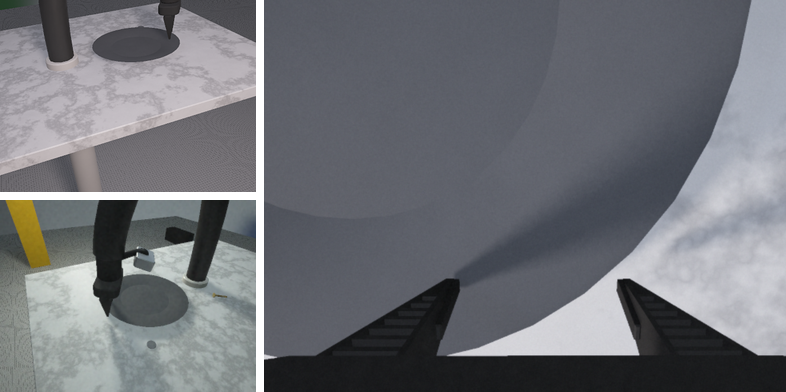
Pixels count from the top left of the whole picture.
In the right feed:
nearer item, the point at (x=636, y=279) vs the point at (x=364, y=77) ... the point at (x=364, y=77)
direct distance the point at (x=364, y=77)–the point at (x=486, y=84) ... 40 mm
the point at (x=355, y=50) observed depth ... 144 mm
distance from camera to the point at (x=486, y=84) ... 145 mm
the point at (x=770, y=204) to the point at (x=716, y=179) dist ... 23 mm
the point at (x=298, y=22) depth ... 142 mm
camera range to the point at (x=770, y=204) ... 158 mm
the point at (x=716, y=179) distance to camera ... 156 mm
